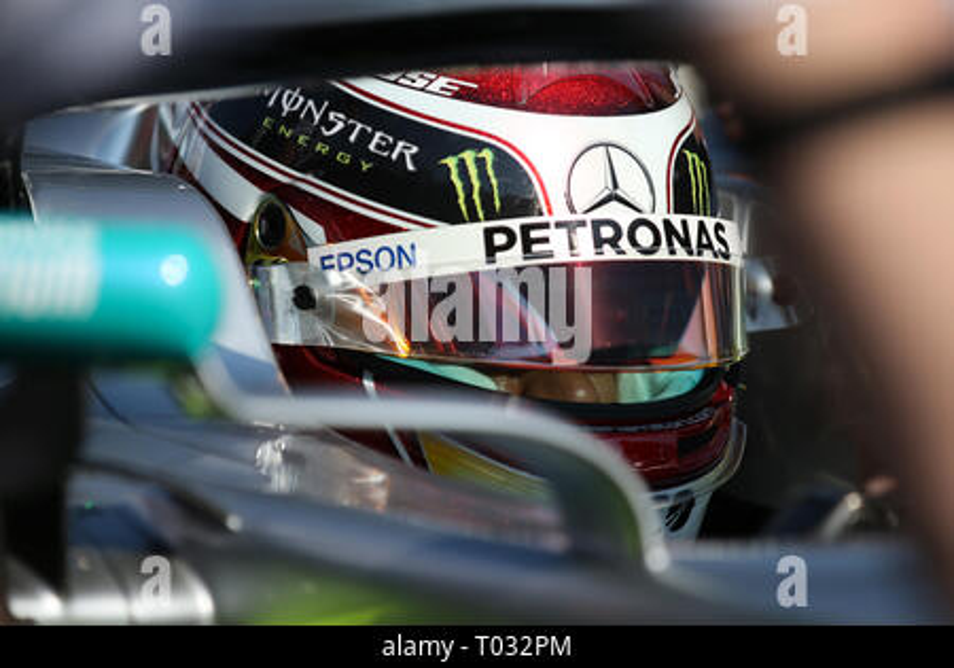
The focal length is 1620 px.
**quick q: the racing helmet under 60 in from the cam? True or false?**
True.

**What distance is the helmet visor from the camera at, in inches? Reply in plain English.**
Its depth is about 31.5 in.

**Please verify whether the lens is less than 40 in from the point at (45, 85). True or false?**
True.

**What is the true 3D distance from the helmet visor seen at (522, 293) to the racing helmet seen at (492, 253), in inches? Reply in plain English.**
The distance is about 1.0 in.

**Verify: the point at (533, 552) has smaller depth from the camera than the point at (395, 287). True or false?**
True.

